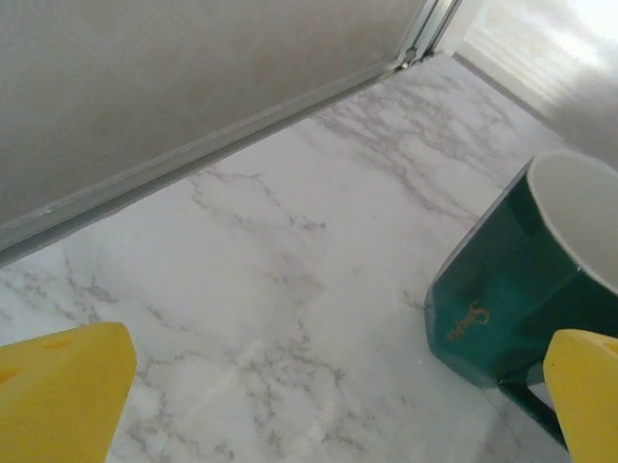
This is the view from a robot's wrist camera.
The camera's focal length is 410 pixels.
Measured against the claw, the mug lies right.
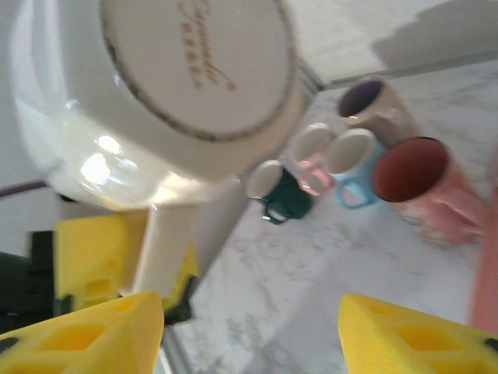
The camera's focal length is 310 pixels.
Measured against the claw, the pink mug seen at (419, 178) lies right.
